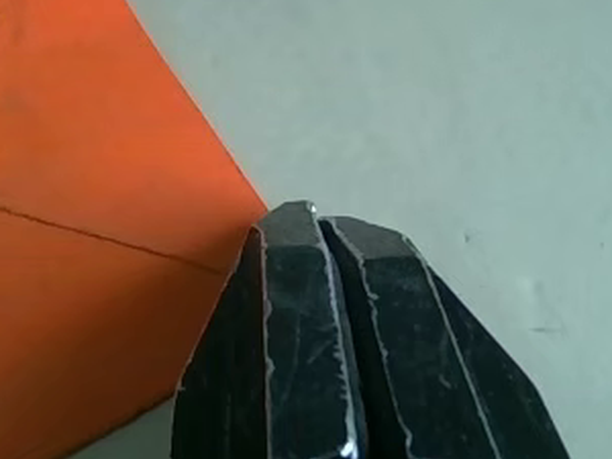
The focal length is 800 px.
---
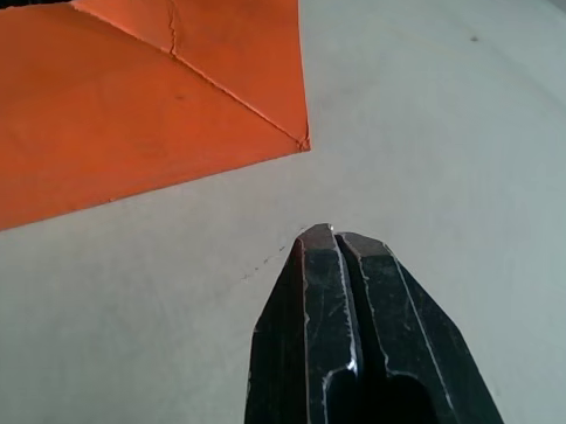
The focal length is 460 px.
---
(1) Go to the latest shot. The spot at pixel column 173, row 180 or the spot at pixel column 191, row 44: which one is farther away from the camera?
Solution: the spot at pixel column 173, row 180
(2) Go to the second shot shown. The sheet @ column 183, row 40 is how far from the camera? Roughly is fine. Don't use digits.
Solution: fourteen centimetres
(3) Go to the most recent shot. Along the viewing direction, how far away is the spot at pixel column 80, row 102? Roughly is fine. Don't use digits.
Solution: fifteen centimetres
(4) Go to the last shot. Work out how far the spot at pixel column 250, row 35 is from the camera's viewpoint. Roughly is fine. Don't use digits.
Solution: fifteen centimetres
